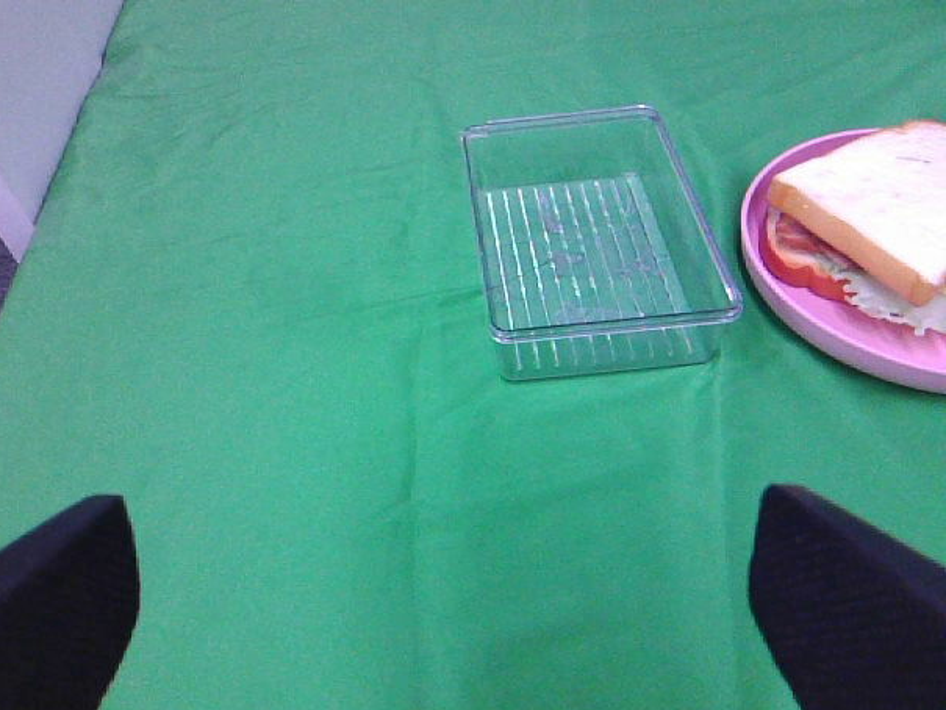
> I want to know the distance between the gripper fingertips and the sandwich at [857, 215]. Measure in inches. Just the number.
16.1
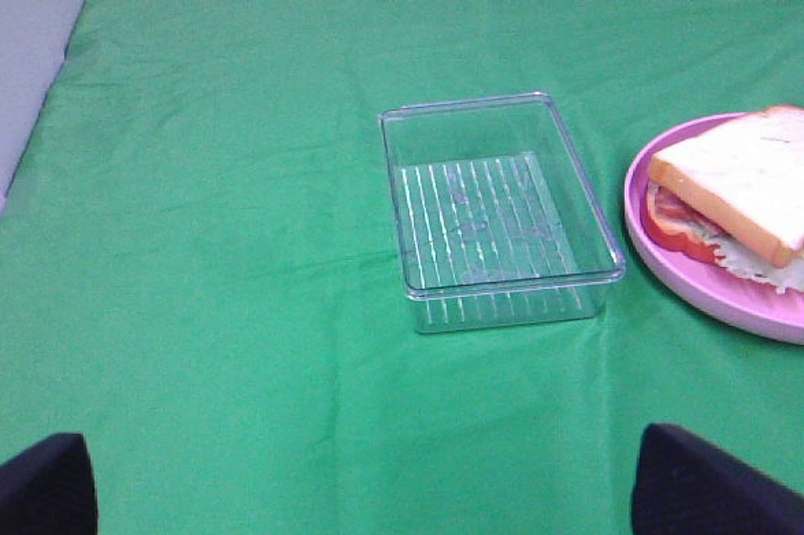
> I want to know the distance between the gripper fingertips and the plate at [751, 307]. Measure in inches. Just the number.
15.5
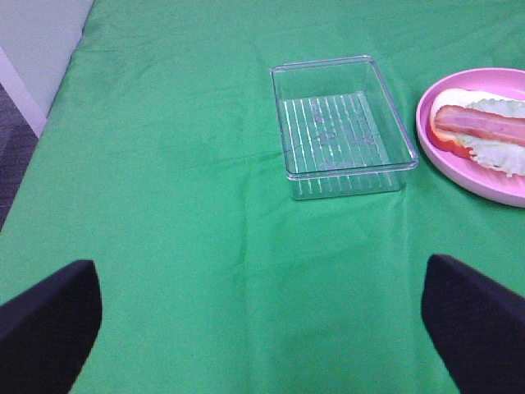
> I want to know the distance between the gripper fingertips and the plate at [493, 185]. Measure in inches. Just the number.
15.5
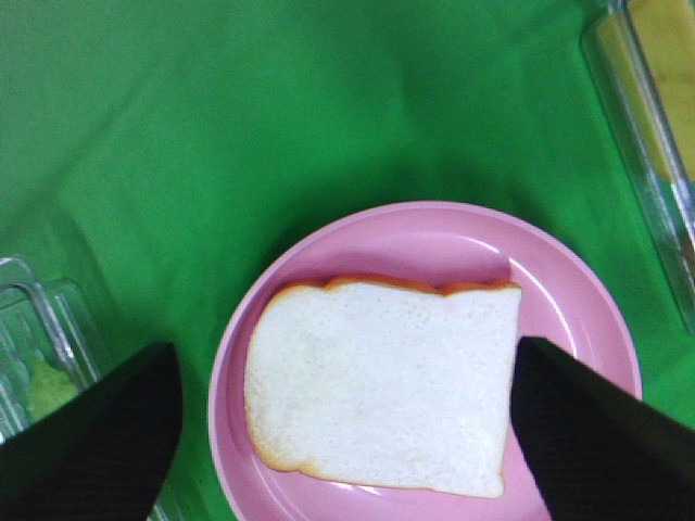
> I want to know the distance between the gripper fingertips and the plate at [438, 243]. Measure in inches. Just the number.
6.2
